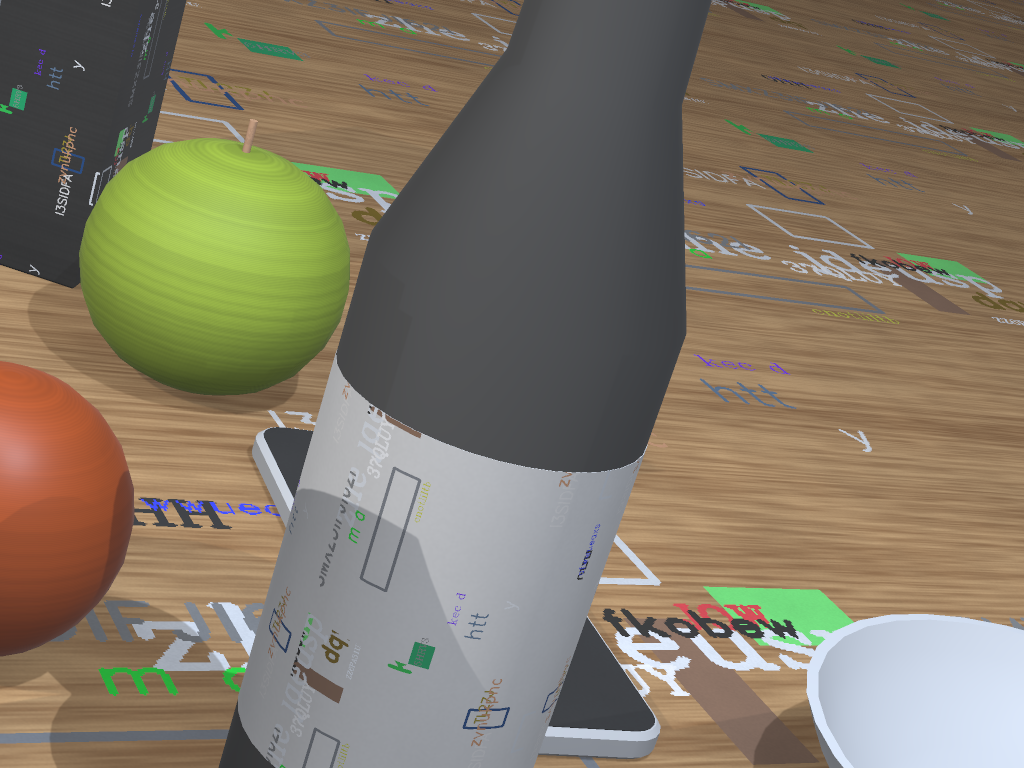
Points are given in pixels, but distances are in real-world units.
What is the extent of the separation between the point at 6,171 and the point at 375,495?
0.35 meters

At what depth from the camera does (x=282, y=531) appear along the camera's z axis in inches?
20.95

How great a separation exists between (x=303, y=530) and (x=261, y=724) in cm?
4.0

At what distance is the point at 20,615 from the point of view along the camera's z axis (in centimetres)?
40.4

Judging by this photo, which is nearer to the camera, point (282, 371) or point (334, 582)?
point (334, 582)

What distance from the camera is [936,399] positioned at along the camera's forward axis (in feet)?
2.72

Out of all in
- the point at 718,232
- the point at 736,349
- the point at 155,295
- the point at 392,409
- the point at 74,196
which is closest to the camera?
the point at 392,409

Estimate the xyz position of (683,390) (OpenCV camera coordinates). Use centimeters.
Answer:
(6.7, 0.3, 74.2)

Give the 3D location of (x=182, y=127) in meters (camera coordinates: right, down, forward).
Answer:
(-0.152, -0.118, 0.872)

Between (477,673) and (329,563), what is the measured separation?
0.03 m

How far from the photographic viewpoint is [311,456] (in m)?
0.35

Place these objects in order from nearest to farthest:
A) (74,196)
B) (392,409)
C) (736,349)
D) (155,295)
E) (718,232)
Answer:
1. (392,409)
2. (155,295)
3. (74,196)
4. (736,349)
5. (718,232)

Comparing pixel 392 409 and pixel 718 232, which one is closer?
pixel 392 409

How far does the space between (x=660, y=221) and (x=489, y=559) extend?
0.07 m

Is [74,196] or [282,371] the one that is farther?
[74,196]

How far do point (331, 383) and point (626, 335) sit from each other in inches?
2.25

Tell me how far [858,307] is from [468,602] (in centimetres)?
62.9

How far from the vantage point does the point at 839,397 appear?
2.600ft

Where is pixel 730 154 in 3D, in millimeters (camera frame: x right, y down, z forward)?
(135, -142, 1173)

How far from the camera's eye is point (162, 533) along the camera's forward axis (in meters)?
0.51

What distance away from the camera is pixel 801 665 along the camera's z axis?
55.1 centimetres

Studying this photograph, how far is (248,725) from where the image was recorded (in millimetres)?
361

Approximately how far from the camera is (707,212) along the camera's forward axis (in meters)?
1.02
